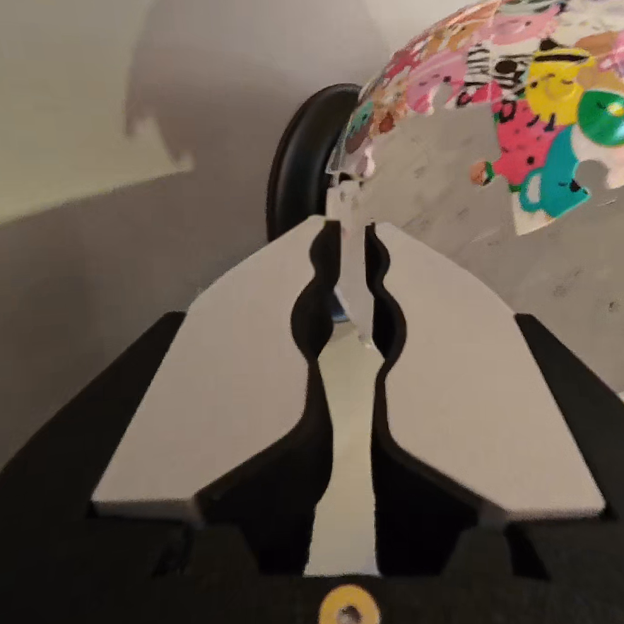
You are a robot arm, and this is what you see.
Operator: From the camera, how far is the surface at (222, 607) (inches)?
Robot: 2.1 inches
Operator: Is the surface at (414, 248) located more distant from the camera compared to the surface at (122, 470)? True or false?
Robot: true
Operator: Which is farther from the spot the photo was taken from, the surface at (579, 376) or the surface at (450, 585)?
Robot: the surface at (579, 376)
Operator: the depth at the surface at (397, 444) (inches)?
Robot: 2.8 inches
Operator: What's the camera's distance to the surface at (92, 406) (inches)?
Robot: 3.1 inches
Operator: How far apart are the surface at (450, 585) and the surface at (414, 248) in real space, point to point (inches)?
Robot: 2.8 inches
